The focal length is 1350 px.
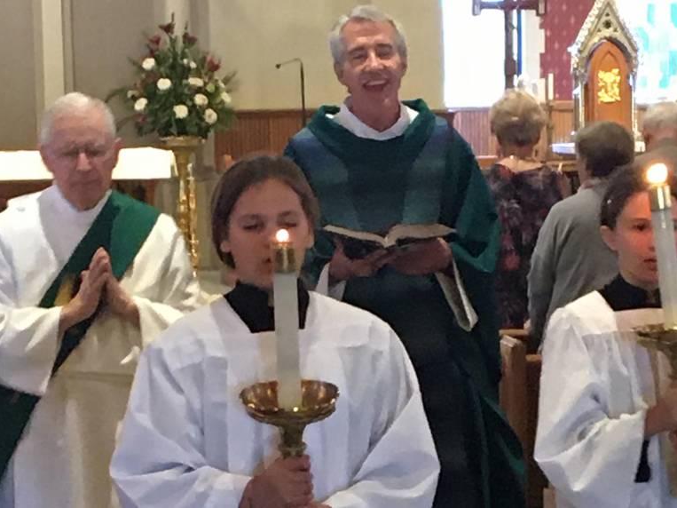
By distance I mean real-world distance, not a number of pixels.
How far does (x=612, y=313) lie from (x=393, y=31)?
99cm

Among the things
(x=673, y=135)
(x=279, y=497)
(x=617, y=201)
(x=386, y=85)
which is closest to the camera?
(x=279, y=497)

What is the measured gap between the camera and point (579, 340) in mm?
2734

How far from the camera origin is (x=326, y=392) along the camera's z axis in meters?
2.15

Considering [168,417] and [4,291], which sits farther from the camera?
[4,291]

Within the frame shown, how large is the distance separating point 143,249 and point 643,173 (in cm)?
139

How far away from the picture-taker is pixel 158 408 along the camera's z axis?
2473mm

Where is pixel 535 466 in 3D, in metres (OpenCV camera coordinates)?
(0.67, 0.73, 4.59)

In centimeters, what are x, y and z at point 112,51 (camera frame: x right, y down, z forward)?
(-171, -153, 1024)

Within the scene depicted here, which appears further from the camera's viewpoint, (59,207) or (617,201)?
(59,207)

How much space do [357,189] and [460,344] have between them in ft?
1.54

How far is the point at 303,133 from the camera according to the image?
11.4 ft

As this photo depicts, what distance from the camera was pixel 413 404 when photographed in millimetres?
2536

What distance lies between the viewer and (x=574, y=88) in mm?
12840

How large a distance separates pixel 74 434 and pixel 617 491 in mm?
1491

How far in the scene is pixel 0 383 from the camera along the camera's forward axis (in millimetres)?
3473

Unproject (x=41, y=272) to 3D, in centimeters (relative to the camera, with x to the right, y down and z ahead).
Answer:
(-76, 5, 348)

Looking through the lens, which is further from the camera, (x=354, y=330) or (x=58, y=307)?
(x=58, y=307)

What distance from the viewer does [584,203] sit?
450cm

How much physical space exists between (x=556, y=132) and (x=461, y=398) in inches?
509

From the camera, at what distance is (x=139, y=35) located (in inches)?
403

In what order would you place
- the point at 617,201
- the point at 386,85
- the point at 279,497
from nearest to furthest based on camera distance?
the point at 279,497 → the point at 617,201 → the point at 386,85

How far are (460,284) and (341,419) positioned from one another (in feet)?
2.93
